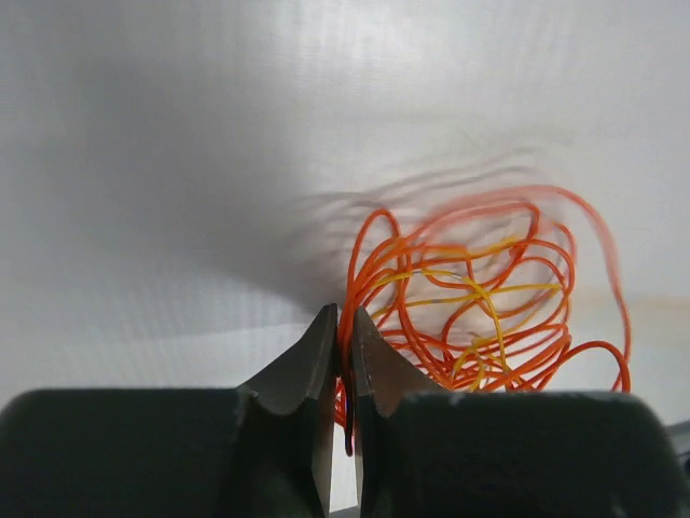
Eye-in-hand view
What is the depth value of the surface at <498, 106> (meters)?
The surface at <498, 106> sits about 0.125m away.
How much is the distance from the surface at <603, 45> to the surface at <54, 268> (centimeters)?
About 17.0cm apart.
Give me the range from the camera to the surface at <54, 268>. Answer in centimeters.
Around 11.9cm.
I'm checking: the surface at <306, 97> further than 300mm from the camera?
No.
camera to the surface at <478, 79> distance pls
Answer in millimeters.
About 119mm from the camera.
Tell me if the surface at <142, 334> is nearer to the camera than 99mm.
No.
